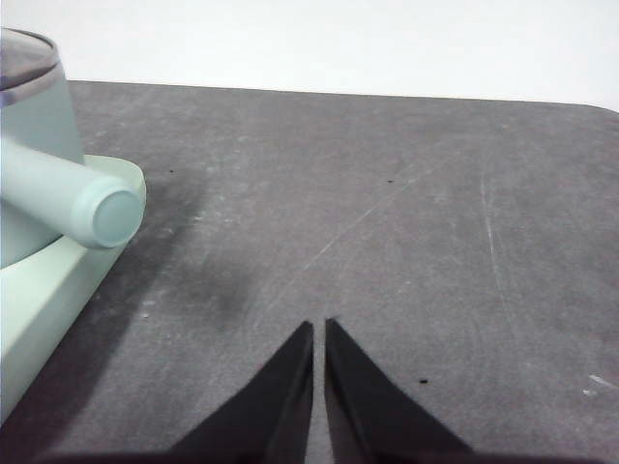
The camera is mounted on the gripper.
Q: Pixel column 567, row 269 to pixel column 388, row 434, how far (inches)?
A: 12.7
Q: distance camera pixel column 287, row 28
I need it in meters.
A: 0.629
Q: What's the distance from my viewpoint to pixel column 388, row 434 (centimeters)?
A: 7.0
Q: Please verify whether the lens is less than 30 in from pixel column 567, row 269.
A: yes
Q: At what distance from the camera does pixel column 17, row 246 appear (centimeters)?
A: 23.2
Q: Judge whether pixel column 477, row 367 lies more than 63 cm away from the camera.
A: no
